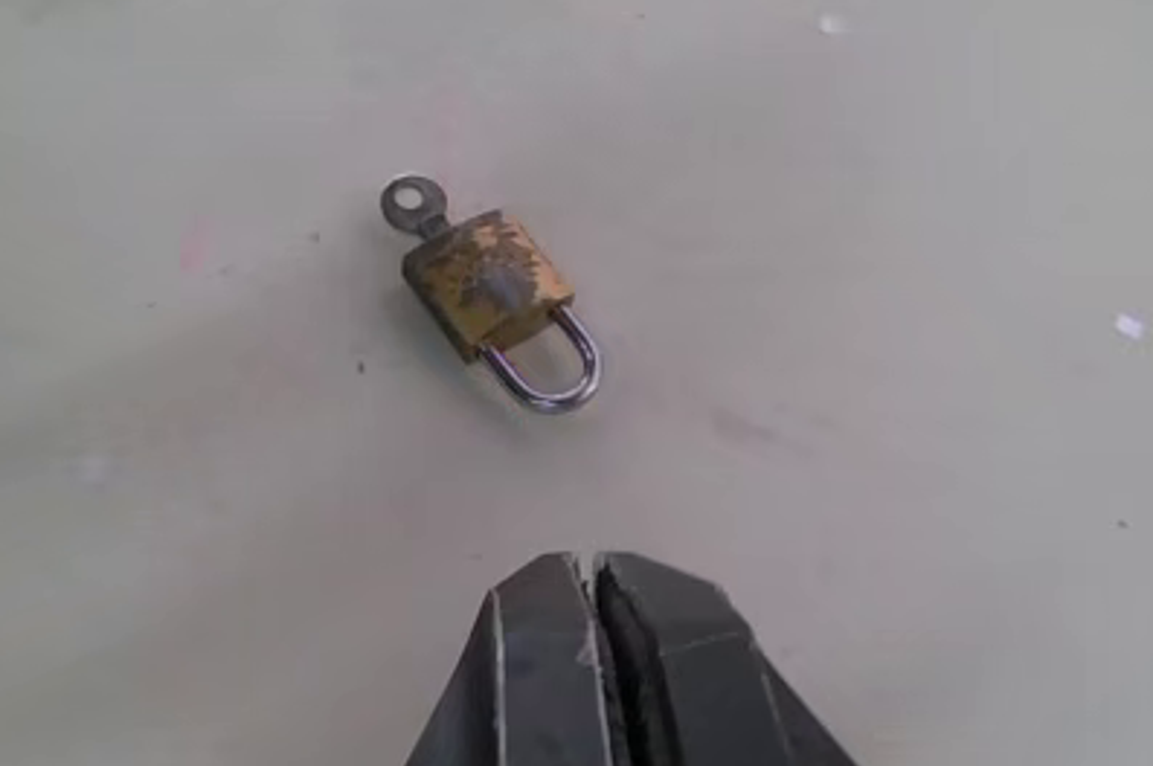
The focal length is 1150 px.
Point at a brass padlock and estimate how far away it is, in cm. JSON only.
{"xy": [483, 277], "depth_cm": 19.7}
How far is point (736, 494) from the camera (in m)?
0.198
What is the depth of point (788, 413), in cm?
20.5
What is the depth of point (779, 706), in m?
0.071
